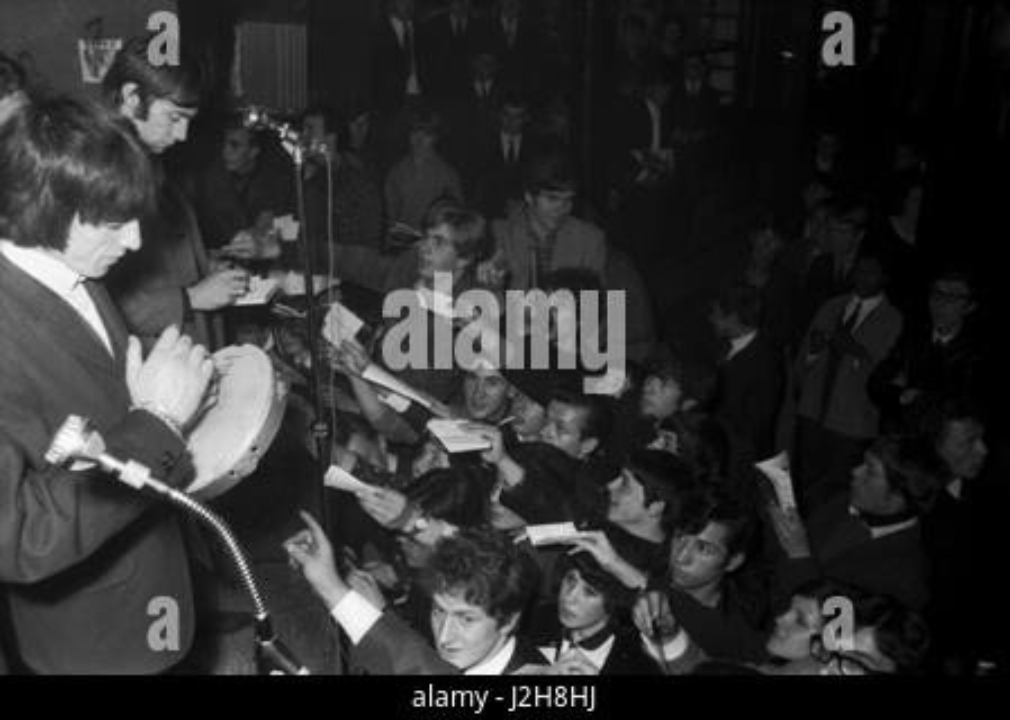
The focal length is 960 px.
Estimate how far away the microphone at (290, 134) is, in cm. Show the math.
Opposite edges: (244, 110), (329, 153)
True size across the line of sight ~ 25.5 cm
Apparent size = sqrt((329 - 244)**2 + (153 - 110)**2) = 95 px
Distance from the camera = focal length * true size / apparent size = 960 * 25.5 / 95 = 257.7 cm
